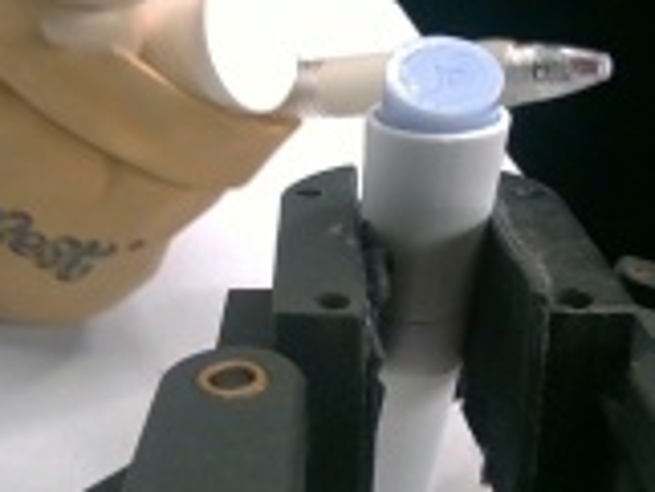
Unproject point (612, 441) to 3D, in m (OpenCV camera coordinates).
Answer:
(0.026, 0.018, 0.080)

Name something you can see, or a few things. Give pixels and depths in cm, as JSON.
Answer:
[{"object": "white pen", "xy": [408, 355], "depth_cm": 10.7}]

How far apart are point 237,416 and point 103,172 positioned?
0.10 metres

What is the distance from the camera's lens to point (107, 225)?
0.572ft

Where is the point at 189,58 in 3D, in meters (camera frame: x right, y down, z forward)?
(-0.024, -0.033, 0.153)

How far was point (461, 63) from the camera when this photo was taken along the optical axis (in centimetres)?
9.4

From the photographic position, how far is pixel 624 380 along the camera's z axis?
7.6 cm

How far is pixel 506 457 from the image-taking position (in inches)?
3.52

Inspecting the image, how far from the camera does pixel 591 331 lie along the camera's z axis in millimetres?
79

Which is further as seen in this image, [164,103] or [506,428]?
[164,103]

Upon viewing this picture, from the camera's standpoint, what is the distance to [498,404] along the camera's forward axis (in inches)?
3.62

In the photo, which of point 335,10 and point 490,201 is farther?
point 335,10

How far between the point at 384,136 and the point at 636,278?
0.14m

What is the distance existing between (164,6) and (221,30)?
0.01 meters

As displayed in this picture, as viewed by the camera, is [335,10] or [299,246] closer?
[299,246]

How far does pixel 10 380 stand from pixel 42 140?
0.06m

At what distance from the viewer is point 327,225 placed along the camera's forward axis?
98mm

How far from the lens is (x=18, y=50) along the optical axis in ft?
0.48
